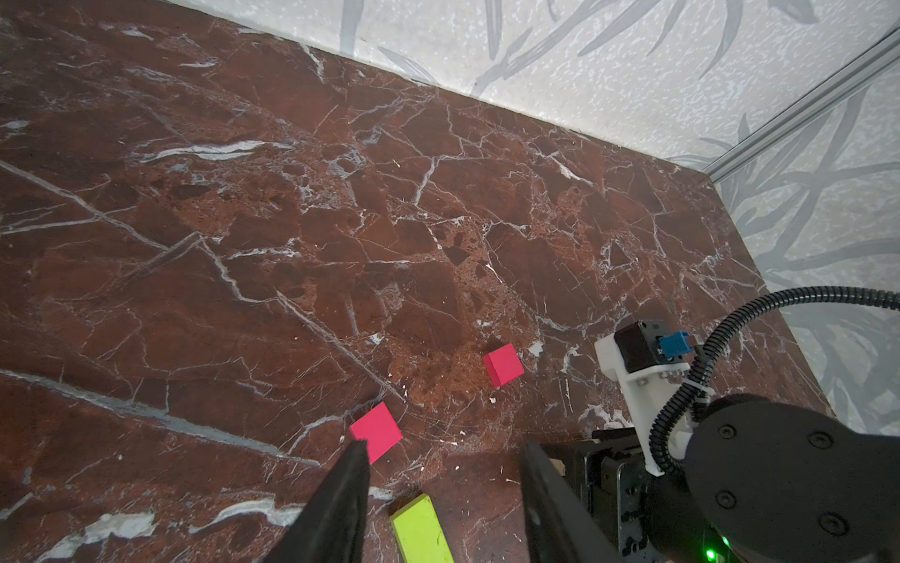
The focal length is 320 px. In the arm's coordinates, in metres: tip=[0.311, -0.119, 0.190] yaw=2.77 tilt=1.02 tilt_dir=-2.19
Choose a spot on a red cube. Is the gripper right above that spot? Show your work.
Red cube: pixel (504, 364)
Going straight down, the gripper lands at: (356, 467)
Offset right in the image ≈ 0.126 m
Offset up in the image ≈ 0.081 m
Image right, in the arm's axes = (cos(yaw), sin(yaw)) = (cos(2.77), sin(2.77)) = (-0.932, 0.363)
Image up, in the arm's axes = (-sin(yaw), cos(yaw)) = (-0.363, -0.932)
Move = offset right × image right + offset up × image up = 0.126 × (-0.932, 0.363) + 0.081 × (-0.363, -0.932) = (-0.147, -0.030) m
Goal = tip + move = (0.311, -0.119) + (-0.147, -0.030) = (0.164, -0.149) m
Distance to move = √((-0.147)² + (-0.030)²) = 0.150 m
Lined up (within 0.02 m)? 0.150 ≥ 0.02, so no
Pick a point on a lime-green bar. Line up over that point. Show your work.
Lime-green bar: pixel (417, 530)
Going straight down, the gripper lands at: (356, 467)
Offset right in the image ≈ 0.046 m
Offset up in the image ≈ -0.037 m
Image right, in the arm's axes = (cos(yaw), sin(yaw)) = (cos(2.77), sin(2.77)) = (-0.932, 0.363)
Image up, in the arm's axes = (-sin(yaw), cos(yaw)) = (-0.363, -0.932)
Move = offset right × image right + offset up × image up = 0.046 × (-0.932, 0.363) + (-0.037) × (-0.363, -0.932) = (-0.029, 0.051) m
Goal = tip + move = (0.311, -0.119) + (-0.029, 0.051) = (0.282, -0.068) m
Distance to move = √((-0.029)² + 0.051²) = 0.059 m
Lined up to begin with (within 0.02 m)? 0.059 ≥ 0.02, so no
